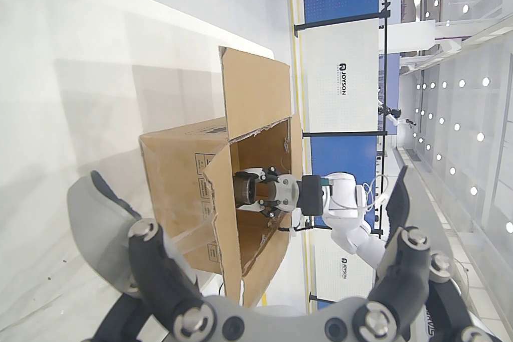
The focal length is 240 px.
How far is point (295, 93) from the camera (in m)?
3.265
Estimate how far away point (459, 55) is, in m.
5.843
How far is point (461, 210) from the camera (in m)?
5.964
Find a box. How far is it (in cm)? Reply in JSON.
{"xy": [192, 163], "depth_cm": 34.4}
